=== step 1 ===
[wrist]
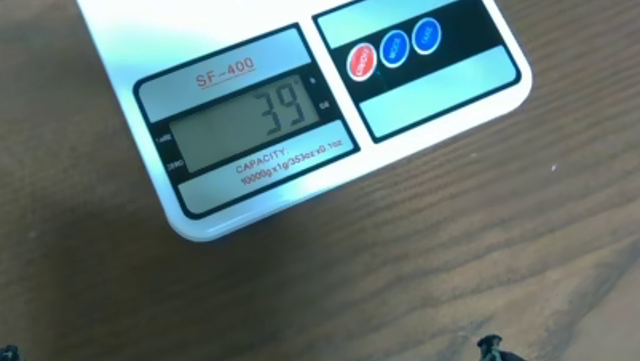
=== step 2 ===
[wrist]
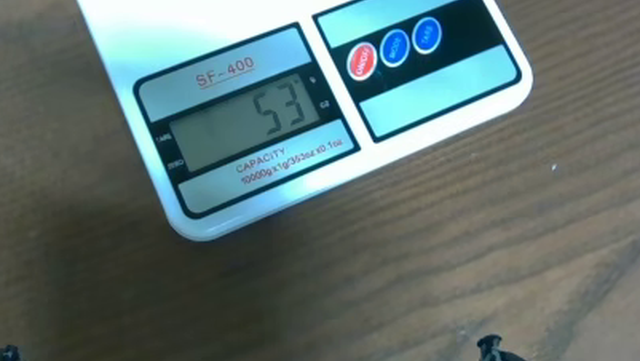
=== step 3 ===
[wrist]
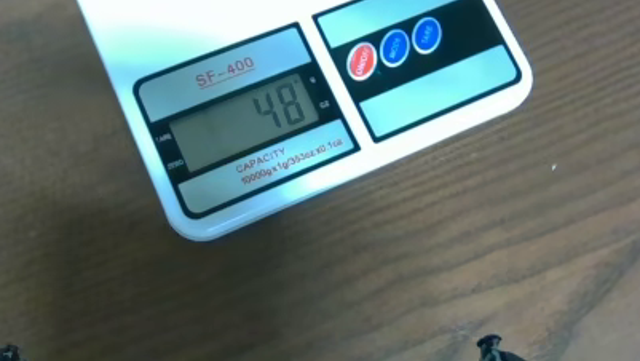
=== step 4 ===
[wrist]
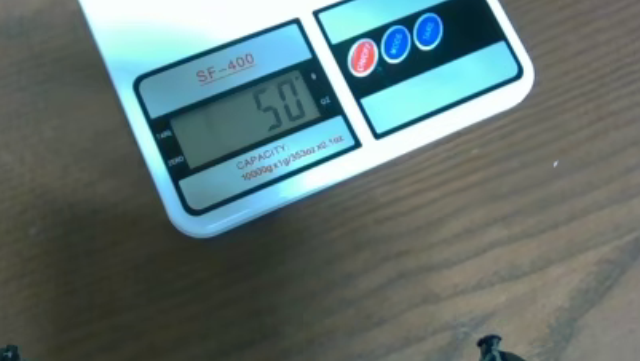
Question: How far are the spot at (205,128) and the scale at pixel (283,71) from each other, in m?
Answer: 0.037

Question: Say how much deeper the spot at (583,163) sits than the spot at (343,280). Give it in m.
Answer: 0.031

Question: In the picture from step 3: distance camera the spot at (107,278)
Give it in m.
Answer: 0.178

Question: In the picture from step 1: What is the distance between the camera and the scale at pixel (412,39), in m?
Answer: 0.209

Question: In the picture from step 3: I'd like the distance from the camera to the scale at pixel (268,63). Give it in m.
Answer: 0.195

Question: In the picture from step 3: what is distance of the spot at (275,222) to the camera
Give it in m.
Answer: 0.195

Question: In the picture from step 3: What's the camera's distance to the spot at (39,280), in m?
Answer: 0.174

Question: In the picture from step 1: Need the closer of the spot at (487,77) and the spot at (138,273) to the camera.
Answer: spot at (138,273)

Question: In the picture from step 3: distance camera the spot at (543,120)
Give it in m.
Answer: 0.228

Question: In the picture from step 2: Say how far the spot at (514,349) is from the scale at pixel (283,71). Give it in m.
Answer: 0.132

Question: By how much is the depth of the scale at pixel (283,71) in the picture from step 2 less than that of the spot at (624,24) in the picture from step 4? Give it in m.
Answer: 0.054

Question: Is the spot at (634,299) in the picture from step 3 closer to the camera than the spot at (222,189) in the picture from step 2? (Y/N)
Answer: N.

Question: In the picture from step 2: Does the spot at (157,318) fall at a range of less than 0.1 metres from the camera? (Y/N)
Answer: N.

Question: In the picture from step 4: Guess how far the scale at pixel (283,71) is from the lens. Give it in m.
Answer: 0.195

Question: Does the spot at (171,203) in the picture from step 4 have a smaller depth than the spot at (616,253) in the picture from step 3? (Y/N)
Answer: Y.

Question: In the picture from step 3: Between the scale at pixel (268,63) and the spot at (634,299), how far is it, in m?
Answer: 0.163

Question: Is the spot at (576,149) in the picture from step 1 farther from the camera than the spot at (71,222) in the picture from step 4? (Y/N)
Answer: Y.

